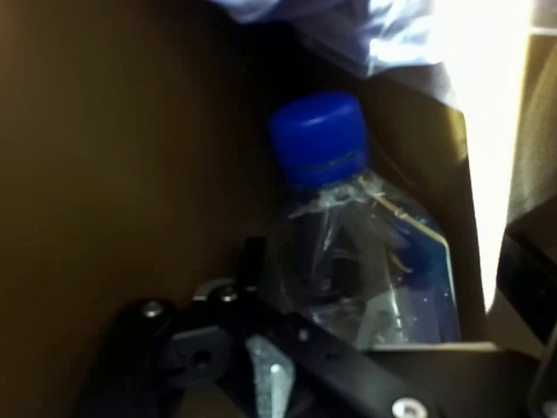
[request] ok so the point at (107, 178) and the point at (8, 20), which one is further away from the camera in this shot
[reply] the point at (107, 178)
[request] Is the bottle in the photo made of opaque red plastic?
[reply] No, it's clear and see-through
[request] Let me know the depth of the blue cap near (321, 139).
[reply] 13.4 cm
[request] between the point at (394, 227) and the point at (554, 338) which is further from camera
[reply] the point at (394, 227)
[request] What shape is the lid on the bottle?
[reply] A short, round cylinder
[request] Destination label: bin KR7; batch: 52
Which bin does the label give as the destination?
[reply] Bin KR7
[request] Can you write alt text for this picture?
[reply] A clear plastic bottle with a blue cap lies in a dim brown space next to dark gripper parts.
